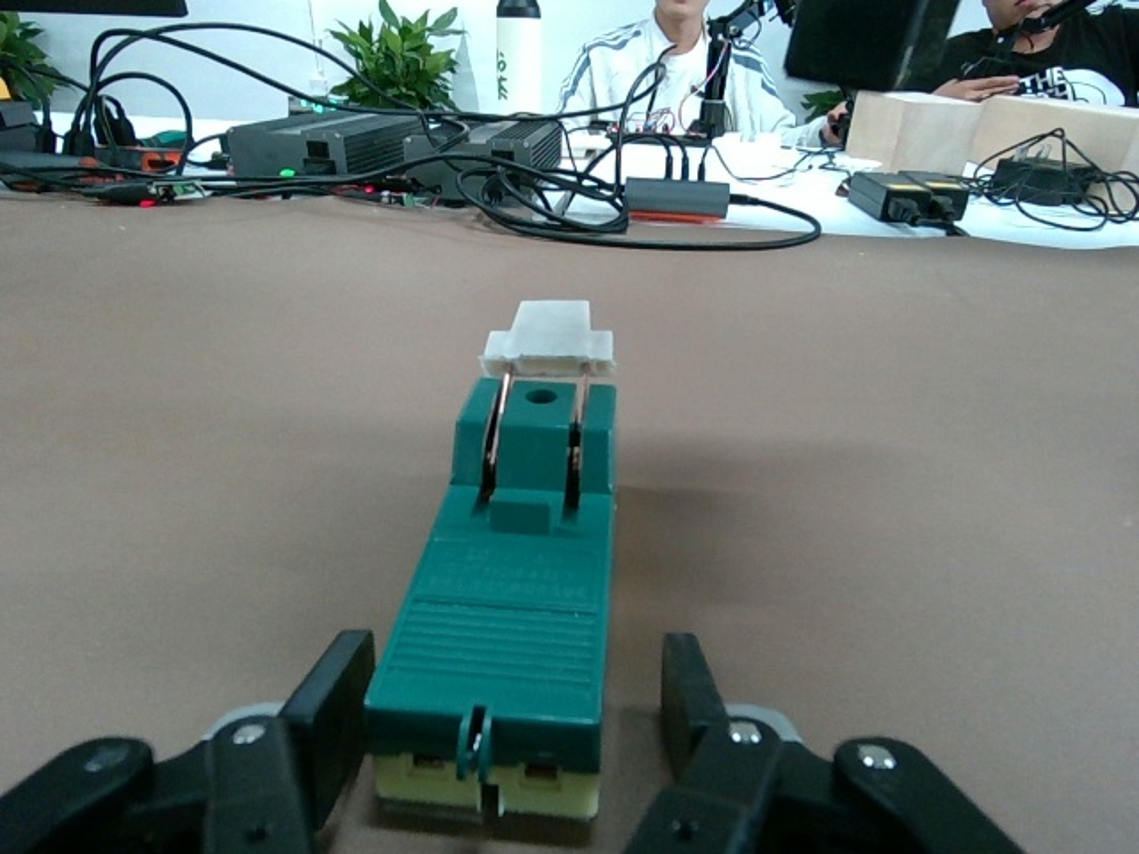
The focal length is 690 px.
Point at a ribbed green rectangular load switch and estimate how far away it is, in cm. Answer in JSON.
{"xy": [488, 684], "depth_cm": 12.7}
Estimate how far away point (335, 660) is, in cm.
13.9
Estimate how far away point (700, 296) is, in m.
0.42
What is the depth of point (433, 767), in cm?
12.9
